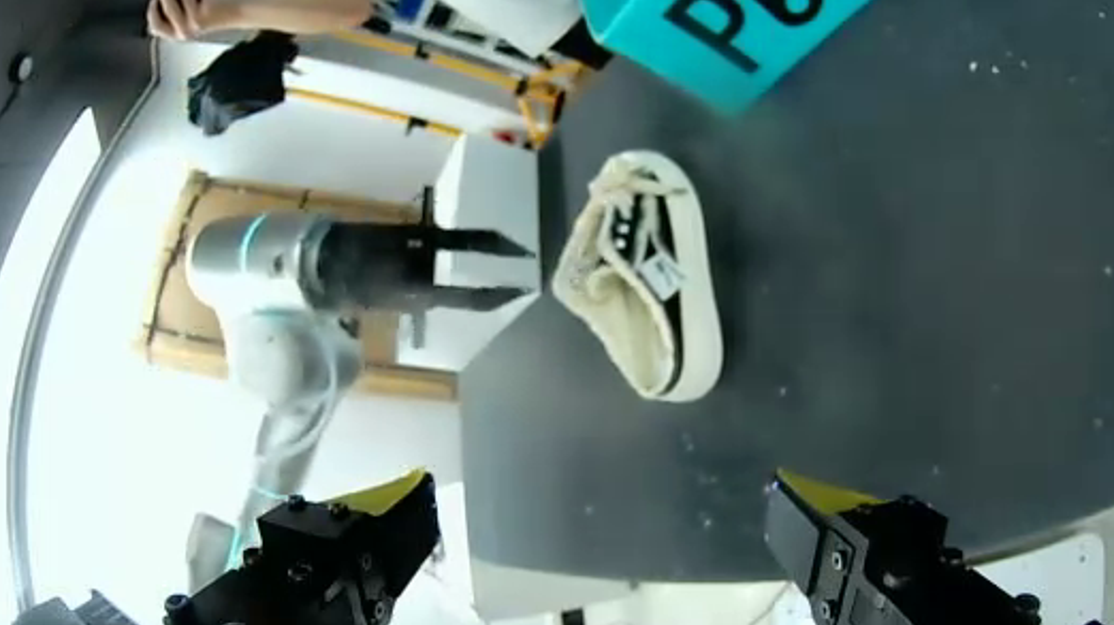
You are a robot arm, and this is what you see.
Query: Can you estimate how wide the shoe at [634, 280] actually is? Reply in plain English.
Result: To fit around the shoe at [634, 280], the fingers should spread 13.4 cm.
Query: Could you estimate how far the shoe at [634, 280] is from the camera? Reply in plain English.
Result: The distance between the lens and the shoe at [634, 280] is 34.4 cm.
